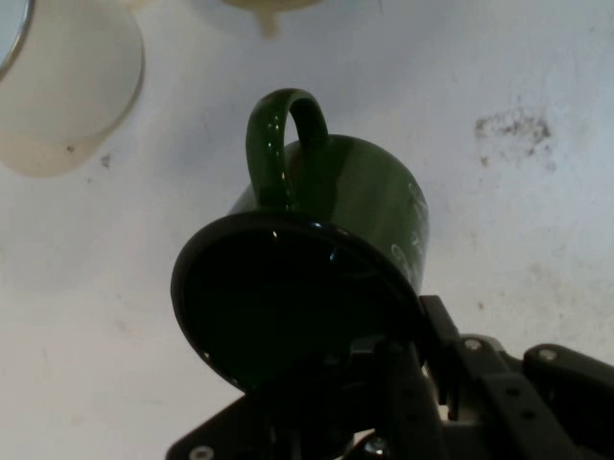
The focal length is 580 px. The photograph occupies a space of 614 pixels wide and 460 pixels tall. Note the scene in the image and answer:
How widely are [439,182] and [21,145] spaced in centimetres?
26.3

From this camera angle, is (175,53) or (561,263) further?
(175,53)

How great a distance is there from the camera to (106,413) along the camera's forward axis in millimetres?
347

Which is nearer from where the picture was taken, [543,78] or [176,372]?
[543,78]

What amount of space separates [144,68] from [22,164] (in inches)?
4.06

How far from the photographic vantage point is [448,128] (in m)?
0.291

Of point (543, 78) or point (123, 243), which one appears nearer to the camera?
point (543, 78)

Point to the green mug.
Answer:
(316, 258)

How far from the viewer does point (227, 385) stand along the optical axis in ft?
1.067

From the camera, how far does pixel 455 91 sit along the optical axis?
0.290m

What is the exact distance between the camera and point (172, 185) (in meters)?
0.339

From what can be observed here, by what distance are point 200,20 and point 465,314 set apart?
22.0cm

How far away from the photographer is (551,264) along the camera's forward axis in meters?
0.274

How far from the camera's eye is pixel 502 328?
28.0cm

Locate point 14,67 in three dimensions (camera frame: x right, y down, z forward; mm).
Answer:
(-133, -74, 265)

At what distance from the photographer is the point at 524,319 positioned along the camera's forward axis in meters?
0.277

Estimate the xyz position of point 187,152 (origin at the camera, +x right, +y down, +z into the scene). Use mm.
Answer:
(-69, -45, 337)

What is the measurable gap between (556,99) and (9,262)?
33.2 cm
